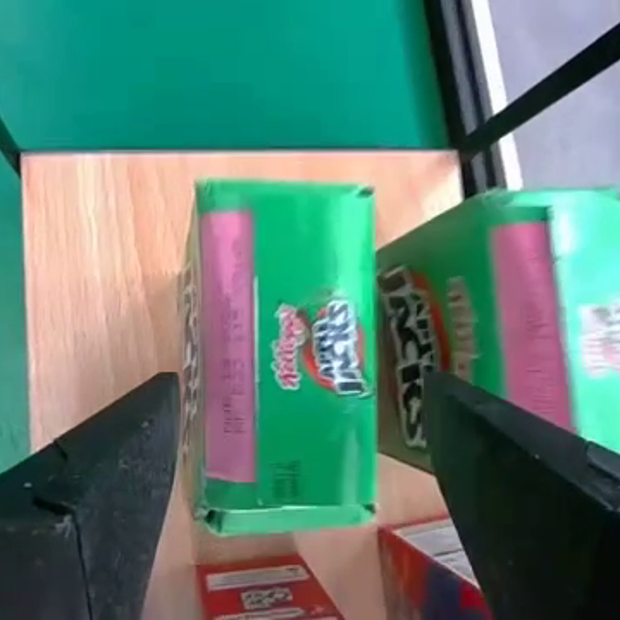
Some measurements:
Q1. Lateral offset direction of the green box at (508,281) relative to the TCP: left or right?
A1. Right

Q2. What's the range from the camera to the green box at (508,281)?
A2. 13.0cm

